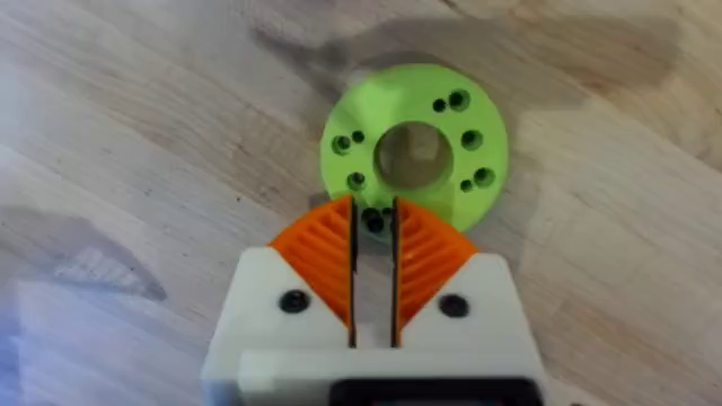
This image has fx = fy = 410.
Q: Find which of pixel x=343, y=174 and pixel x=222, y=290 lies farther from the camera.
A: pixel x=222, y=290
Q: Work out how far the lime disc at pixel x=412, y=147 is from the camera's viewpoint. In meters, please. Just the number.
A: 0.214
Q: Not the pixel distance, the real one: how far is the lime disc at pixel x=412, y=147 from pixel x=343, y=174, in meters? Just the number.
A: 0.039
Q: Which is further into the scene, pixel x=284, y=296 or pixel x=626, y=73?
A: pixel x=626, y=73
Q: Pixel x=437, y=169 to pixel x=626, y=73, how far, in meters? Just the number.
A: 0.103
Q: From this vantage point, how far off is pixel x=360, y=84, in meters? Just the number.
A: 0.195
